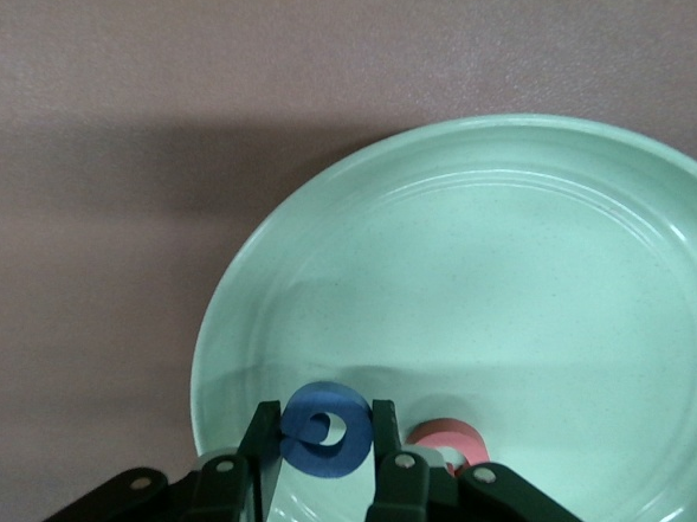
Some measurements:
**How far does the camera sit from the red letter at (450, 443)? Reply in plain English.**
In this image, the depth of the red letter at (450, 443) is roughly 6.6 inches.

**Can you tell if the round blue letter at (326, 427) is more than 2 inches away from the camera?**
yes

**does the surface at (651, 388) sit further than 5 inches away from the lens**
yes

